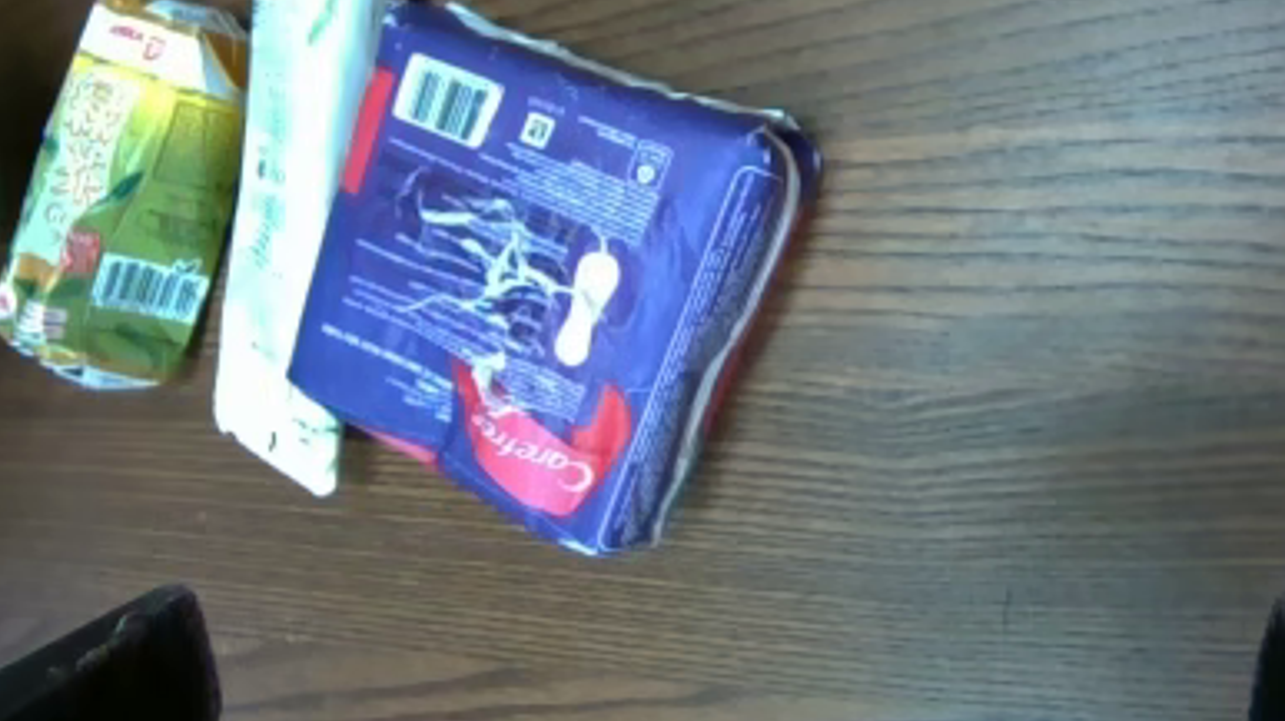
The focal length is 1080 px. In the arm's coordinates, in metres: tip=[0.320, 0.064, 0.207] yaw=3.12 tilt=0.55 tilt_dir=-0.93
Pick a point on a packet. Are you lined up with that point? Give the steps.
Packet: at (97, 297)
Where the gripper would land: (1008, 381)
Offset right in the picture ≈ -0.300 m
Offset up in the picture ≈ 0.019 m
Picture right, in the arm's axes = (cos(yaw), sin(yaw)) = (cos(3.12), sin(3.12)) = (-1.000, 0.022)
Picture up, in the arm's axes = (-sin(yaw), cos(yaw)) = (-0.022, -1.000)
Move = offset right × picture right + offset up × picture up = -0.300 × (-1.000, 0.022) + 0.019 × (-0.022, -1.000) = (0.300, -0.026) m
Target = tip + move = (0.320, 0.064) + (0.300, -0.026) = (0.620, 0.038) m
Distance to move = √(0.300² + (-0.026)²) = 0.301 m
Lined up (within 0.02 m)? 0.301 ≥ 0.02, so no
